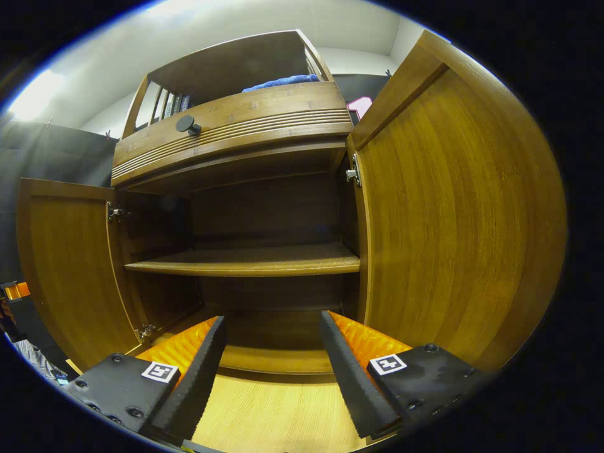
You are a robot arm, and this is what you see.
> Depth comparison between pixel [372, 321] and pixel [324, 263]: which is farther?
Pixel [324, 263]
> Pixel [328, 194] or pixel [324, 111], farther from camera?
Pixel [328, 194]
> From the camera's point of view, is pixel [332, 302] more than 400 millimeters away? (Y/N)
Y
